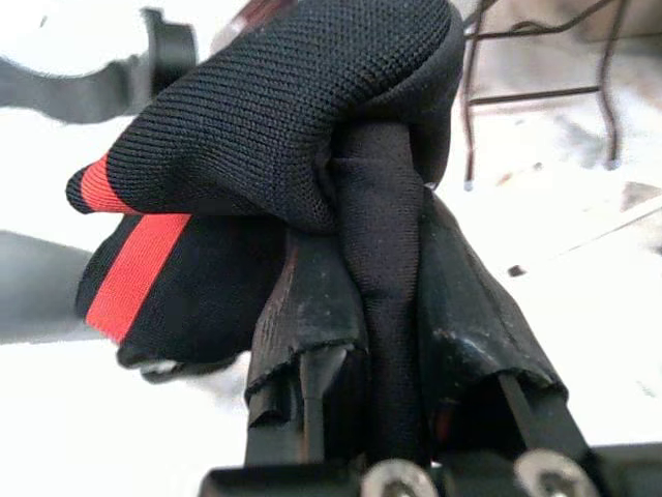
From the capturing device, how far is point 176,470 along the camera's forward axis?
75.7 centimetres

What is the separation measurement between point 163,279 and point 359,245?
0.192 feet

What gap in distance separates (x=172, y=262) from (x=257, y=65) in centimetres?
5.6

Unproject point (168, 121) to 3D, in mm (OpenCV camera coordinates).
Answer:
(-26, -19, 65)

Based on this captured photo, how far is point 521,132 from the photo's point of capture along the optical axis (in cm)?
117.3

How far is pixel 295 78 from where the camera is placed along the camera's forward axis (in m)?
0.061

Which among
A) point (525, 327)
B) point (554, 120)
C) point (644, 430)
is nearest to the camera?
point (525, 327)

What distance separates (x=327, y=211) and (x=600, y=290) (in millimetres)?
1095

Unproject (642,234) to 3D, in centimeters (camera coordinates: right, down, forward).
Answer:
(77.7, -2.1, 104.3)

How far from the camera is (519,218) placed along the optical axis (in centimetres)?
103.0

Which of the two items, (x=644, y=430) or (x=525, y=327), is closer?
(x=525, y=327)

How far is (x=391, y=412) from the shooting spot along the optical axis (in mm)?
61

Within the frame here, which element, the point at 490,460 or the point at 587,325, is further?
the point at 587,325

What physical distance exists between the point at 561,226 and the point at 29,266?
1083mm

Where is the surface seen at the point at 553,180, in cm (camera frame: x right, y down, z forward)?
(58.1, -16.4, 109.6)

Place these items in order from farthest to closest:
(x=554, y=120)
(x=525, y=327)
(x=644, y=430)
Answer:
1. (x=554, y=120)
2. (x=644, y=430)
3. (x=525, y=327)

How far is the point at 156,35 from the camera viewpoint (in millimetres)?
221

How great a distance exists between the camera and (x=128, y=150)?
0.068 metres

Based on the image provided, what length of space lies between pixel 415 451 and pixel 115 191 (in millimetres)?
66

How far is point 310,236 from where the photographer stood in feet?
0.233

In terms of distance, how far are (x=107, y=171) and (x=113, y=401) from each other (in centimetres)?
87.9

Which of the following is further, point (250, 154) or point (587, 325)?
point (587, 325)

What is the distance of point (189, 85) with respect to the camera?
0.212ft
